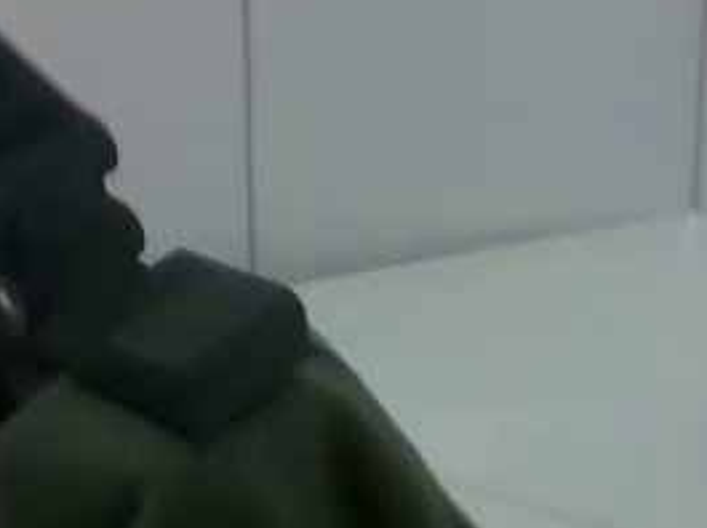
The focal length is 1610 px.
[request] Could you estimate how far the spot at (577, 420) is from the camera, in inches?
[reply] 28.7 in
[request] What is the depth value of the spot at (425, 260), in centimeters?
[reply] 113.4 cm
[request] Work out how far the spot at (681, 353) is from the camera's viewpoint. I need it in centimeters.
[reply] 86.2 cm
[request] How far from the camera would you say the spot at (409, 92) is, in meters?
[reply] 1.093 m
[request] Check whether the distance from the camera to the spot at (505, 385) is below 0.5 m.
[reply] No
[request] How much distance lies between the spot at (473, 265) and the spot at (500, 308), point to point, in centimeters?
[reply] 14.5 cm
